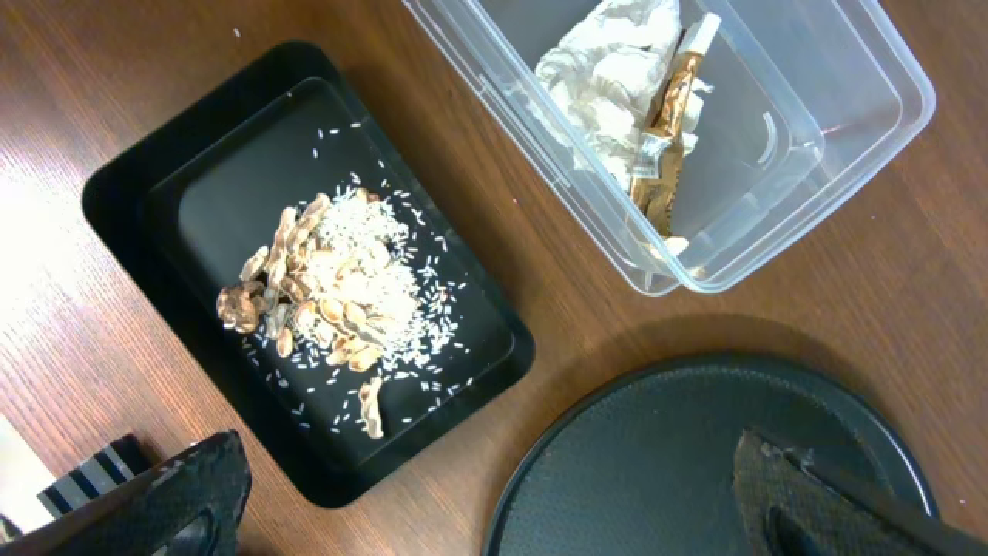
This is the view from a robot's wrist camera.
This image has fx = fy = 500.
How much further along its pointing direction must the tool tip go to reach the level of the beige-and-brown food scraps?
around 0.250 m
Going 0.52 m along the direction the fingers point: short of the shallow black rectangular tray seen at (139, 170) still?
no
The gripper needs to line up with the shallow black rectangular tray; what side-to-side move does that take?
left by 0.241 m
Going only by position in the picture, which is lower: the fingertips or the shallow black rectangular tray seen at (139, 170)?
the fingertips
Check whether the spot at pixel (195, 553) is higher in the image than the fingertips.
no
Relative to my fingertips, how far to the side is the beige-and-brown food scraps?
left by 0.115 m
